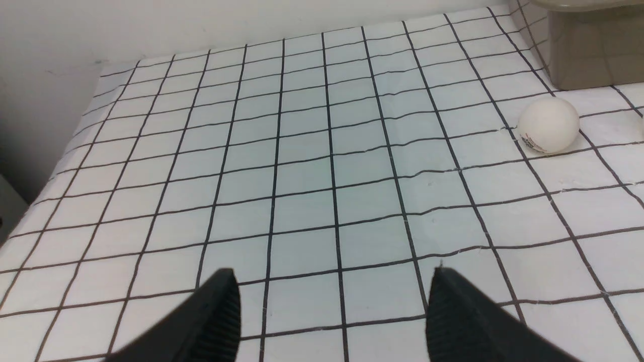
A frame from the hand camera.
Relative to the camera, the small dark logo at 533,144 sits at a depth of 33.6 centimeters.
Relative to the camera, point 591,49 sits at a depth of 35.0 centimeters.
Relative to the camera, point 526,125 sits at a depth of 33.7 centimeters.
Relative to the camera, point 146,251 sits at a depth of 33.6 centimeters.
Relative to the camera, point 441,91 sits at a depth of 42.1 centimeters.
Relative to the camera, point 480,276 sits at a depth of 27.3 centimeters.
